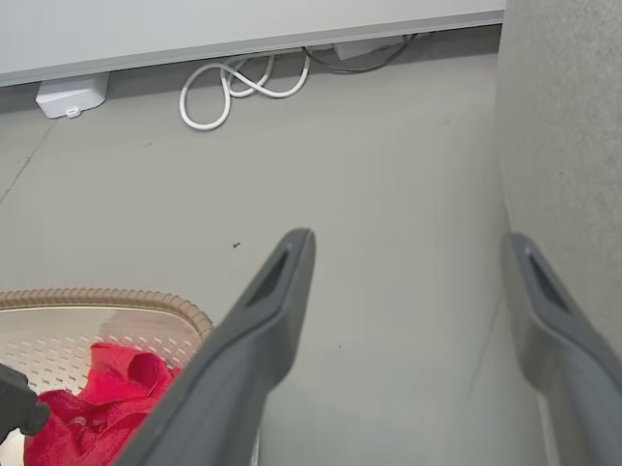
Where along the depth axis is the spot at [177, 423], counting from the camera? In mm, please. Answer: About 68mm from the camera.
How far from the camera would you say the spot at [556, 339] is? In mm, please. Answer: Depth: 69mm.
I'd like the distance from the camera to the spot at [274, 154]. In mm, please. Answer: It's 639mm away.
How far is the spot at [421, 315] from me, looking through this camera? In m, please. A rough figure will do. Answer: That's 0.45m.
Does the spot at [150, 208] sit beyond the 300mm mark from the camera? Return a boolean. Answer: True
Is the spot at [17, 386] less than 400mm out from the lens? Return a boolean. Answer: True
